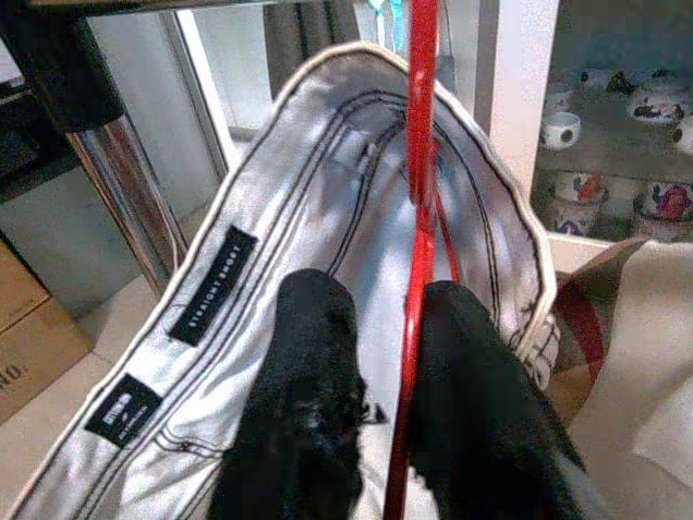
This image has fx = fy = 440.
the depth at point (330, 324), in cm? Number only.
7.4

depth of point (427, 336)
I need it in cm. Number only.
7.9

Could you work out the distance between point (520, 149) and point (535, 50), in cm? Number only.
11.3

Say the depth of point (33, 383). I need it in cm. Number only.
110.5

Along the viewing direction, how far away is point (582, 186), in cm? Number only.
62.6

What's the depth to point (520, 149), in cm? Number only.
53.7

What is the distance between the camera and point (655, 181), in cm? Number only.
57.1

